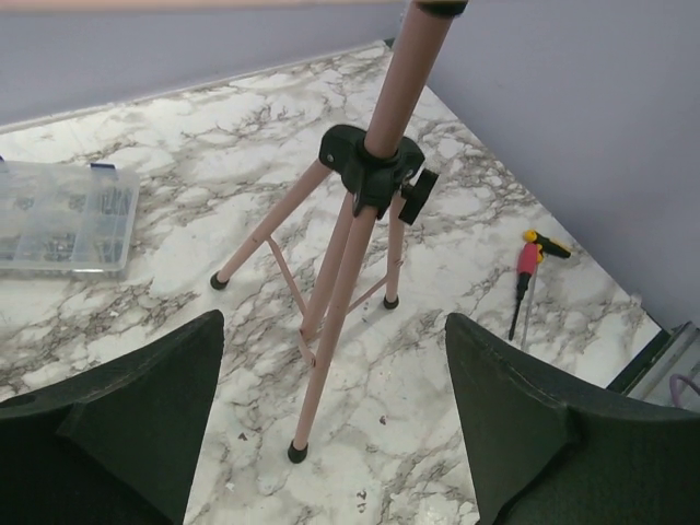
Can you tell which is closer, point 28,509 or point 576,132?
point 28,509

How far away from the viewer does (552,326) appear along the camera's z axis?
0.600m

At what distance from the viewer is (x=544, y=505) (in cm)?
7.5

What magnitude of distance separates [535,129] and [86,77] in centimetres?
68.9

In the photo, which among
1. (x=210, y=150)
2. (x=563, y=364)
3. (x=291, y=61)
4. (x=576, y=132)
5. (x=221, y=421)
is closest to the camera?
(x=221, y=421)

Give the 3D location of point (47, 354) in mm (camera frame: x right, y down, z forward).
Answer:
(-312, 89, 433)

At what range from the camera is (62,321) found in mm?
452

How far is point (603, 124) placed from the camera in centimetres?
63.6

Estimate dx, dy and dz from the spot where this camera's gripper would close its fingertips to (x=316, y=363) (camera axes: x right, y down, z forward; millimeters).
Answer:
(-22, 56, 187)

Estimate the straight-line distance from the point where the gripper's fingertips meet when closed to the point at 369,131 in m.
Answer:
0.127

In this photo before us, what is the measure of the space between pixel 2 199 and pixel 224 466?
0.377m

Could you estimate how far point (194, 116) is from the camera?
64.1 cm

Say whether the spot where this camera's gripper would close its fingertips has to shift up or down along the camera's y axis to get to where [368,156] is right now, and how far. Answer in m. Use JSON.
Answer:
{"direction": "up", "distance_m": 0.080}

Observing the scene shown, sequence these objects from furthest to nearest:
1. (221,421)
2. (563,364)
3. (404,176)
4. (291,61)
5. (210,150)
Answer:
(291,61) > (210,150) > (563,364) > (221,421) > (404,176)

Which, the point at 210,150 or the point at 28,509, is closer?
the point at 28,509

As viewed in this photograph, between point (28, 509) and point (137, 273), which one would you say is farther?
point (137, 273)

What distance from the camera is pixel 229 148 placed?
2.055ft

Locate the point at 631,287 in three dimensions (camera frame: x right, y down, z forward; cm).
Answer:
(46.1, 3.2, 70.4)

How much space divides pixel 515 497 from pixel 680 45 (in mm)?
663

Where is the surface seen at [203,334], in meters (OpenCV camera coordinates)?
(-0.045, 0.020, 0.128)

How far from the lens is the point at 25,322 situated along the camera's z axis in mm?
443

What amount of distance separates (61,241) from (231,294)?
18.7 centimetres

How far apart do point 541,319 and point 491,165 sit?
290 millimetres

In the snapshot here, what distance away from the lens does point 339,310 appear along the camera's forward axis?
30.1 centimetres

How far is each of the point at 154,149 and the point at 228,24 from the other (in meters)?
0.225

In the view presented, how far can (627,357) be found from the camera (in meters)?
0.604

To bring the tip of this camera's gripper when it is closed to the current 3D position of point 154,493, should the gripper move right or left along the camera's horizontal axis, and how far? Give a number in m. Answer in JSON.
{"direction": "left", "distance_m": 0.039}
